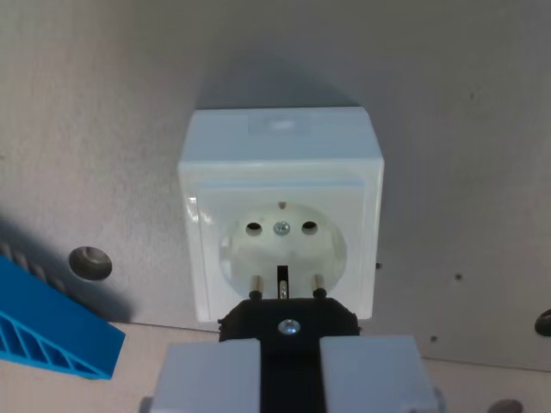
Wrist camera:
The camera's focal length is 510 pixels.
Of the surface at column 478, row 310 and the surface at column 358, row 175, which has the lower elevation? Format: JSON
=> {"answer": "surface at column 478, row 310"}
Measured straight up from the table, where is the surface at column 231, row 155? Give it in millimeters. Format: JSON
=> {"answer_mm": 42}
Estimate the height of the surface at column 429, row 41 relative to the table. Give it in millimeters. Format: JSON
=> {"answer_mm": 0}
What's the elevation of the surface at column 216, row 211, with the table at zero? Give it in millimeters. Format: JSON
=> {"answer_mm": 51}
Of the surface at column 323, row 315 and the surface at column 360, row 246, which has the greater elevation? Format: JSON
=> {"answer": "surface at column 323, row 315"}
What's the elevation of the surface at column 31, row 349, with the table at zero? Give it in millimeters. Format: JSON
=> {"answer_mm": 32}
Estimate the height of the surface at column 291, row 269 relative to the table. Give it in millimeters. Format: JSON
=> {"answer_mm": 36}
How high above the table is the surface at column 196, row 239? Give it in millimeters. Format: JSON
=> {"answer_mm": 51}
